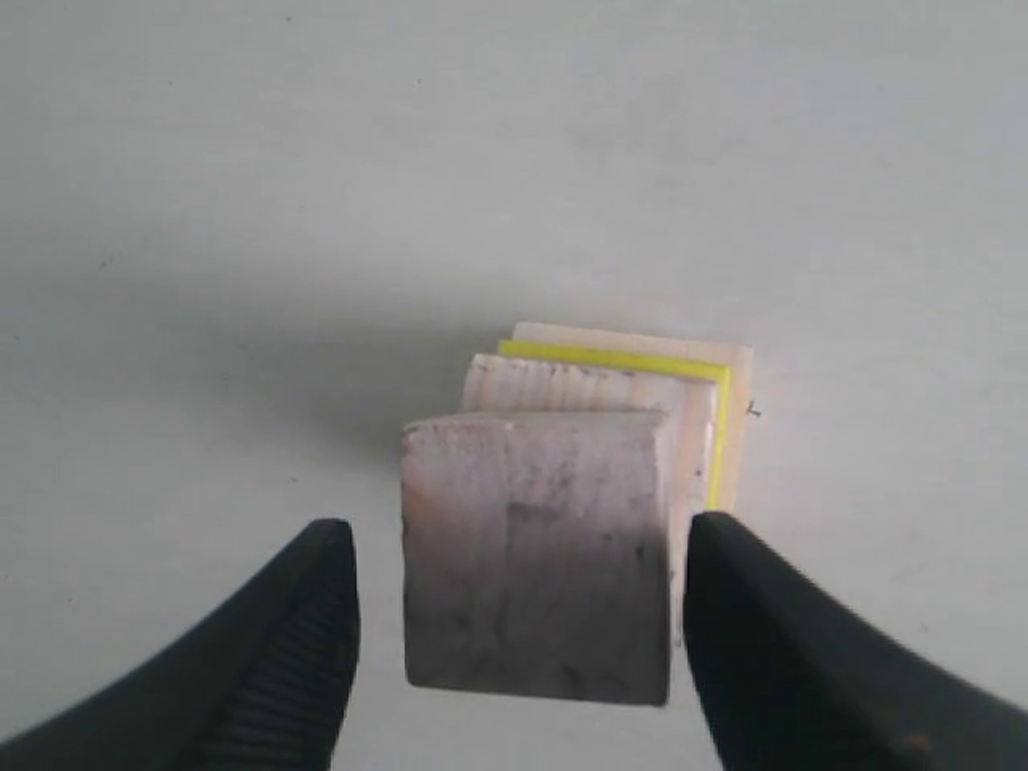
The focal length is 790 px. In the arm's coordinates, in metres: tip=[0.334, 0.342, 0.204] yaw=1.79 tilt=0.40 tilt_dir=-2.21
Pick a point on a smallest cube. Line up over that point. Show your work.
Smallest cube: at (537, 554)
Where the gripper would land: (522, 577)
Gap right in the picture ≈ 0.002 m
Gap up in the picture ≈ 0.004 m
Picture right, in the arm's axes = (cos(yaw), sin(yaw)) = (cos(1.79), sin(1.79)) = (-0.217, 0.976)
Picture up, in the arm's axes = (-sin(yaw), cos(yaw)) = (-0.976, -0.217)
Move = gap right × picture right + gap up × picture up = 0.002 × (-0.217, 0.976) + 0.004 × (-0.976, -0.217) = (-0.004, 0.001) m
Goal = tip + move = (0.334, 0.342) + (-0.004, 0.001) = (0.330, 0.343) m
Length of the move = √((-0.004)² + 0.001²) = 0.004 m
Lined up to begin with (within 0.02 m)? 0.004 < 0.02, so yes
